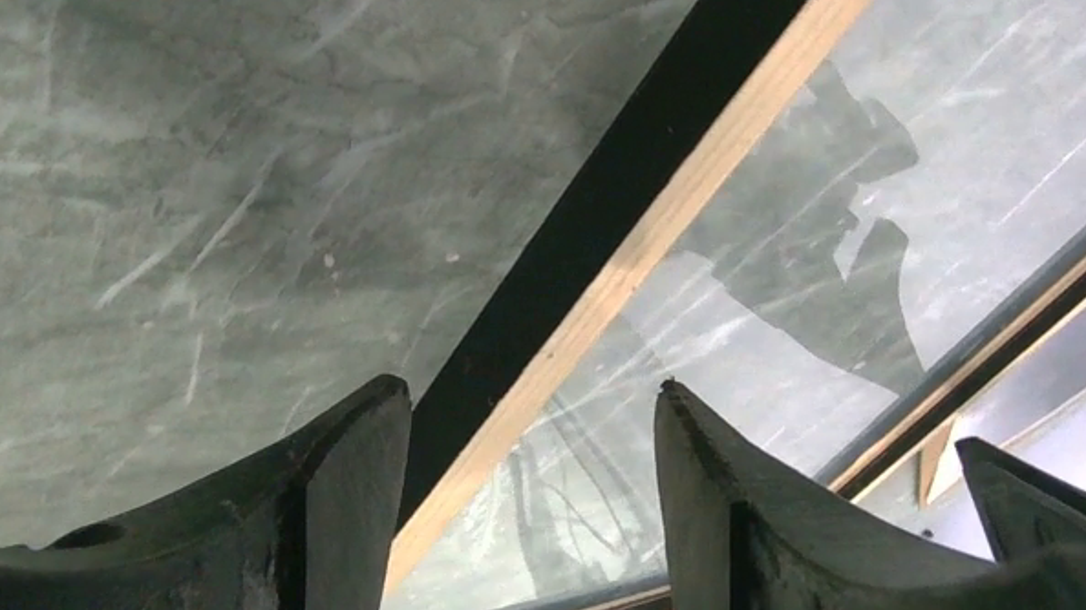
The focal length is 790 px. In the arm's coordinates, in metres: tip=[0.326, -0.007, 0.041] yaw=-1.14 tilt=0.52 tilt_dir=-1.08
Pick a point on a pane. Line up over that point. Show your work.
Pane: pixel (1077, 15)
Spot straight below the gripper: (452, 271)
Error right in the picture ≈ 0.189 m
Error up in the picture ≈ 0.013 m
Picture right, in the arm's axes = (cos(yaw), sin(yaw)) = (cos(-1.14), sin(-1.14)) = (0.418, -0.909)
Picture up, in the arm's axes = (-sin(yaw), cos(yaw)) = (0.909, 0.418)
Move = error right * picture right + error up * picture up = 0.189 * (0.418, -0.909) + 0.013 * (0.909, 0.418) = (0.091, -0.166) m
New position = tip + move = (0.326, -0.007) + (0.091, -0.166) = (0.417, -0.173) m
Distance to move = sqrt(0.091^2 + (-0.166)^2) = 0.189 m
Already lined up (within 0.02 m)? 0.189 >= 0.02, so no
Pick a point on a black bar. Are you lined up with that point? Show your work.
Black bar: pixel (624, 157)
Spot straight below the gripper: (452, 271)
Error right in the picture ≈ 0.035 m
Error up in the picture ≈ 0.024 m
Picture right, in the arm's axes = (cos(yaw), sin(yaw)) = (cos(-1.14), sin(-1.14)) = (0.418, -0.909)
Picture up, in the arm's axes = (-sin(yaw), cos(yaw)) = (0.909, 0.418)
Move = error right * picture right + error up * picture up = 0.035 * (0.418, -0.909) + 0.024 * (0.909, 0.418) = (0.036, -0.022) m
New position = tip + move = (0.326, -0.007) + (0.036, -0.022) = (0.362, -0.029) m
Distance to move = sqrt(0.036^2 + (-0.022)^2) = 0.042 m
Lined up (within 0.02 m)? 0.042 >= 0.02, so no
